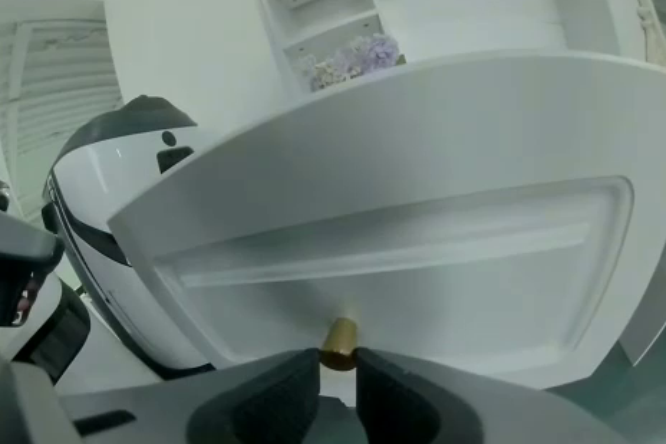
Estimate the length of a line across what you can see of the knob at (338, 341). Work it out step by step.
Actual size ≈ 2.9 cm
Opposite edges: (338, 318), (338, 370)
Apparent size = 370 - 318 = 52 px
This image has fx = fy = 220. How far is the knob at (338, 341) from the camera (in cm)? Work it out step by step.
Distance from the camera = focal length · actual size / apparent size = 220 · 2.9 / 52 = 12.3 cm
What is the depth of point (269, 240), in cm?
11.5
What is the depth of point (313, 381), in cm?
9.5
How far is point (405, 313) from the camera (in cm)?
11.5
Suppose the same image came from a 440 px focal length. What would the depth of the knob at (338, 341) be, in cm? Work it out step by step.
Distance from the camera = focal length · actual size / apparent size = 440 · 2.9 / 52 = 24.5 cm
